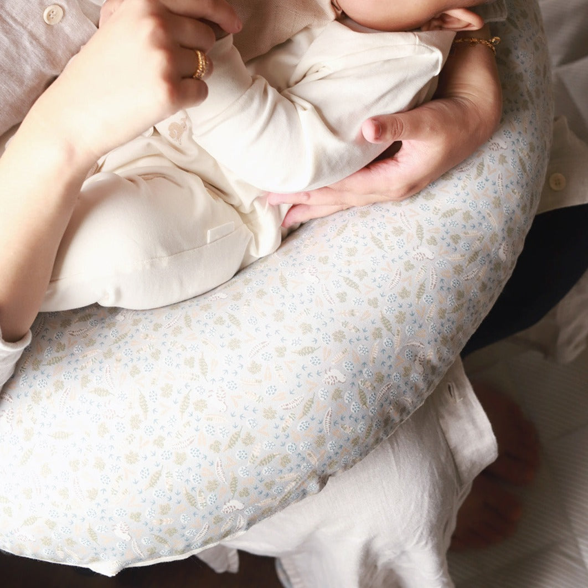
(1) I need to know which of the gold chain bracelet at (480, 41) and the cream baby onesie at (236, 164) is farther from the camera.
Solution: the gold chain bracelet
